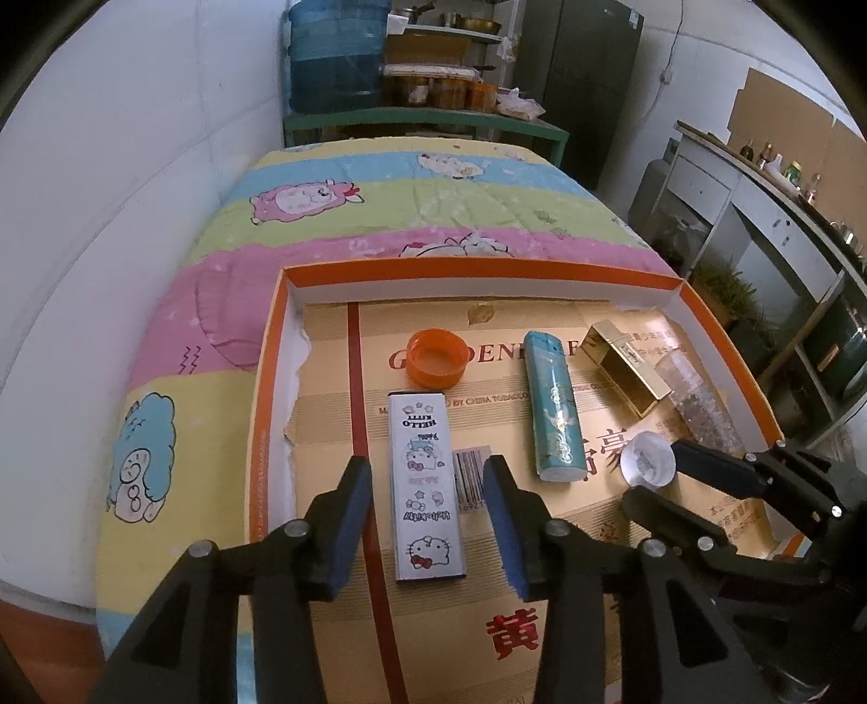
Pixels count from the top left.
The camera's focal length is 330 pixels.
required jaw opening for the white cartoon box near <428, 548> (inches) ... 1
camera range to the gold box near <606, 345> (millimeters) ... 170
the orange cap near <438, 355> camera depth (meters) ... 0.16
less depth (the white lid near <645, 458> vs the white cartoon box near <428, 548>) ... white cartoon box
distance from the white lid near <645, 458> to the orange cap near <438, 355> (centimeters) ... 12
